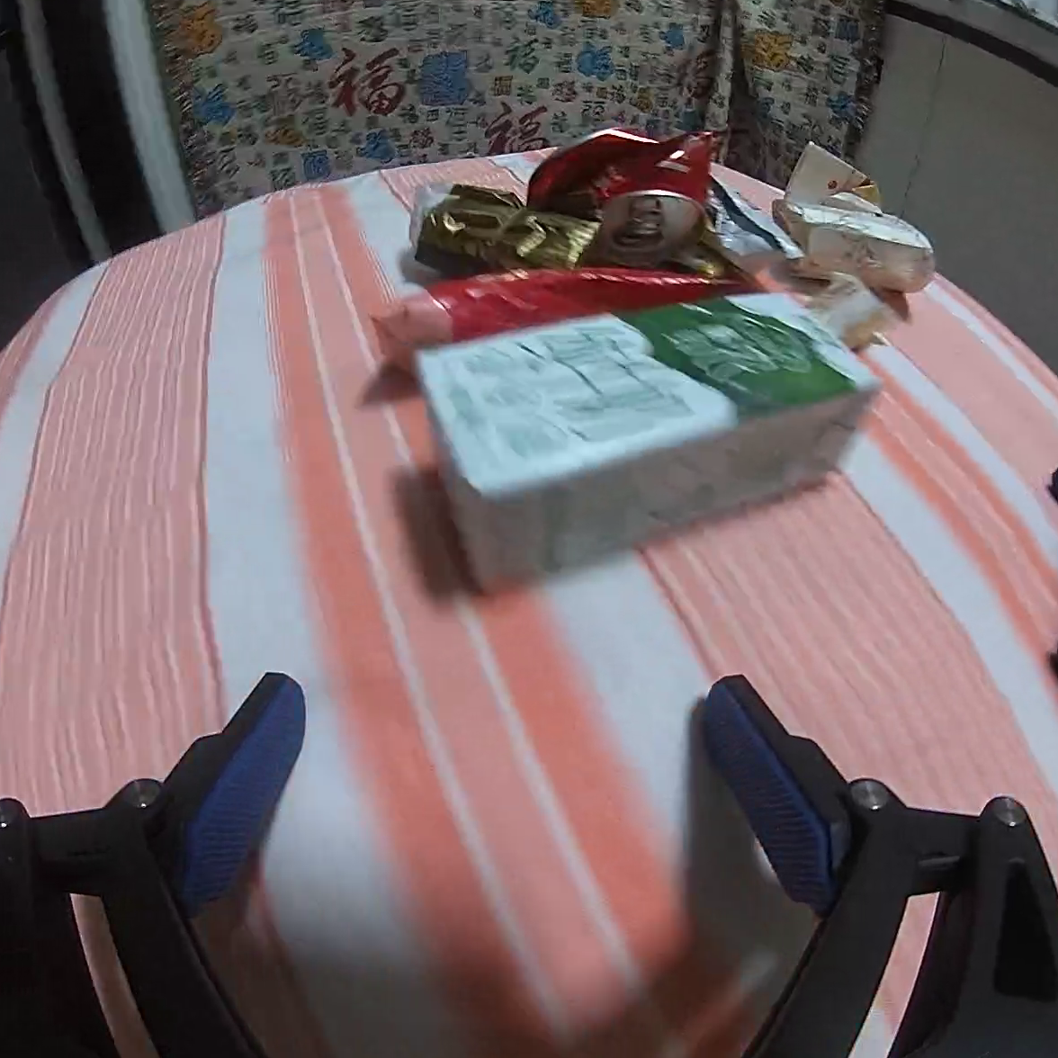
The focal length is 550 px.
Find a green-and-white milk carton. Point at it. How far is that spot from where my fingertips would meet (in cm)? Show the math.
Where the fingertips would meet: at (499, 665), depth: about 13.1 cm
Green-and-white milk carton: at (646, 431), depth: about 10.9 cm
Forward = object depth - fingertip depth = 10.9 - 13.1 = -2.2 cm
Right of the fingertips: about 3.0 cm
Down from the fingertips: about -5.3 cm
Distance = sqrt(forward^2 + right^2 + down^2) = sqrt((-2.2)^2 + 3.0^2 + (-5.3)^2) = 6.5 cm
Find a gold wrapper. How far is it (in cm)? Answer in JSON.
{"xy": [502, 228], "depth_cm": 19.7}
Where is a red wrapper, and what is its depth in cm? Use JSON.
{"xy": [556, 300], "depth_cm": 16.3}
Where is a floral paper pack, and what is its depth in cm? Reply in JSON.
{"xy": [853, 237], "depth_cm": 20.3}
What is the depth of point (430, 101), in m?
0.668
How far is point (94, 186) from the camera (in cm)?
51.4
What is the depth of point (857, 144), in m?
0.601
